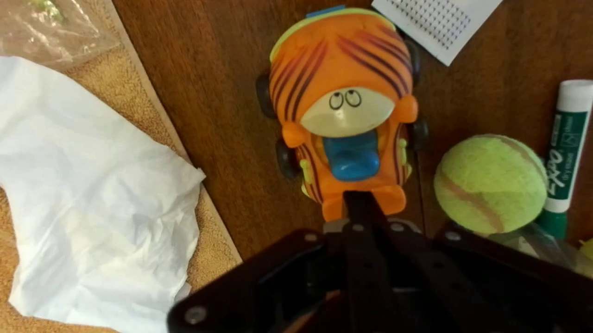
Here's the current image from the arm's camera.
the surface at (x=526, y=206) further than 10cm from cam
yes
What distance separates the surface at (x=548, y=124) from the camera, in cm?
23.1cm
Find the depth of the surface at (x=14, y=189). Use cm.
18.3cm
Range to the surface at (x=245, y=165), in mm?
250mm
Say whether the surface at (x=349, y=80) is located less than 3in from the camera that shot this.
no
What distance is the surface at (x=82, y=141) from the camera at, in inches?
7.8in
